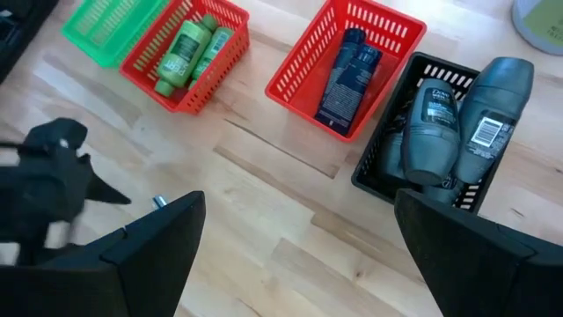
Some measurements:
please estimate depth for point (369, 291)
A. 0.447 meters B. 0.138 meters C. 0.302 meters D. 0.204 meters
C
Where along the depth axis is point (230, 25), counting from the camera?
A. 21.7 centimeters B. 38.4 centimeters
B
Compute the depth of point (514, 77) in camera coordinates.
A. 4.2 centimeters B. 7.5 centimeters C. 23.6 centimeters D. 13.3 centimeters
C
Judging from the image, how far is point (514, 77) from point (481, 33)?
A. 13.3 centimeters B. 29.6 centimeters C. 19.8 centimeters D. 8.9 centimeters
A
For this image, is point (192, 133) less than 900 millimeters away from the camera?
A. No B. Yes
B
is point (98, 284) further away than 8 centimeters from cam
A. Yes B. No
B
